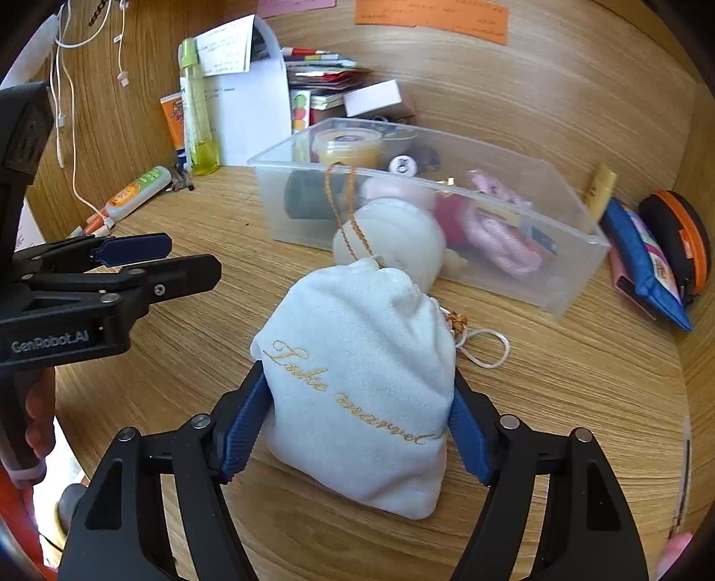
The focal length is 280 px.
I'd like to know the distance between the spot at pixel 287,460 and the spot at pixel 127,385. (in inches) about 4.8 inches
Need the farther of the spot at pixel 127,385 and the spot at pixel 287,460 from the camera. the spot at pixel 127,385
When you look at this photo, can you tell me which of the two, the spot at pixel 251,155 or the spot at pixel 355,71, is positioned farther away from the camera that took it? the spot at pixel 251,155
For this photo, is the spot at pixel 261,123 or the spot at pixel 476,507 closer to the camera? the spot at pixel 476,507
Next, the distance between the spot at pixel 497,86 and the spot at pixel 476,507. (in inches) about 16.5 inches
